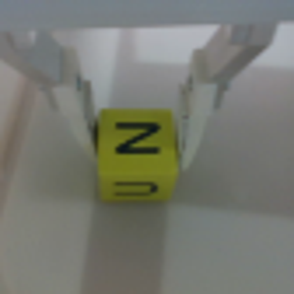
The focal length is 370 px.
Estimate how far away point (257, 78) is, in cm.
22.5
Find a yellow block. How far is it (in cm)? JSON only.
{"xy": [138, 159], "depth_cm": 16.7}
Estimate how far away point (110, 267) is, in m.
0.173
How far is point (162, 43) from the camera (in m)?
0.235
